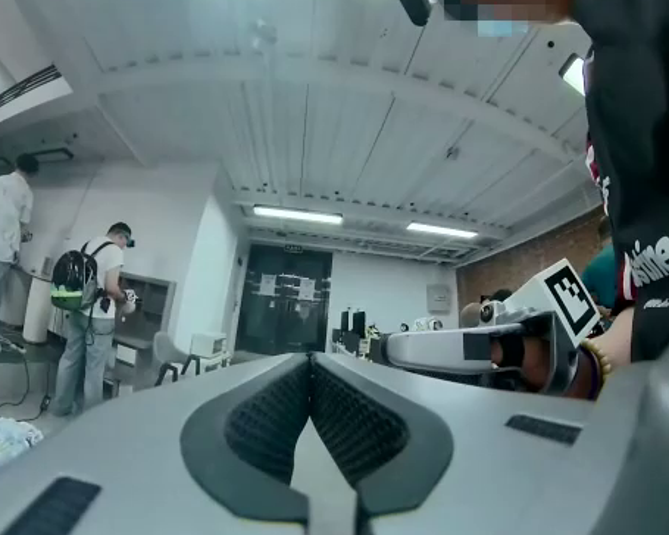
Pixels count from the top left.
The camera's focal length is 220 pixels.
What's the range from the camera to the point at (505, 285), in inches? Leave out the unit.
167.3
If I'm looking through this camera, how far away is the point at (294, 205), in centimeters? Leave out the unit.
346.9
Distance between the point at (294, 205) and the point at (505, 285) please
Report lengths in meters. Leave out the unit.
4.613
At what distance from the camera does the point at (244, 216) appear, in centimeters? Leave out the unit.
411.3
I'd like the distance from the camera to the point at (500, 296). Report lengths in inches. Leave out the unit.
60.4
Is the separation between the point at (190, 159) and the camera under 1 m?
no
